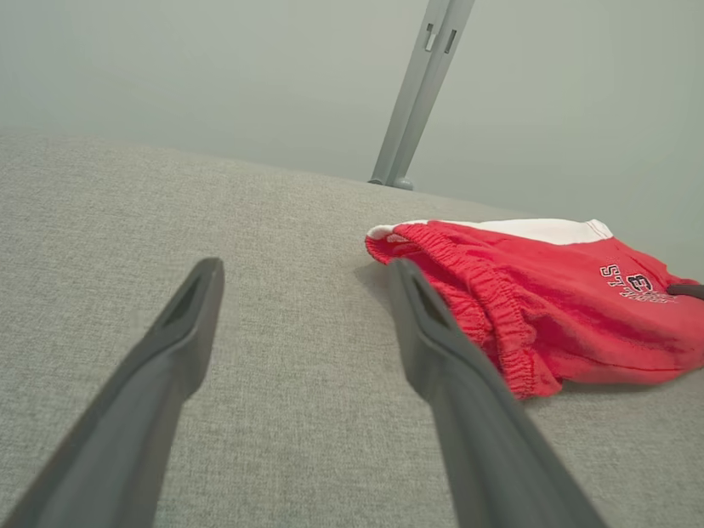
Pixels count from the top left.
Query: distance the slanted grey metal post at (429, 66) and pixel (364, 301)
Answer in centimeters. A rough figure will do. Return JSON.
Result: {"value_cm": 55}
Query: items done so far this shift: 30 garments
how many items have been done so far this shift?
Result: 30 garments have been done so far this shift.
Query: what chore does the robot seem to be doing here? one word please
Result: folding
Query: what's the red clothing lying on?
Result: a grey fabric-like surface
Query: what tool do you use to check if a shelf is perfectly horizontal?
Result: a spirit level
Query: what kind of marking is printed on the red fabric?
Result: small dark letters and a number
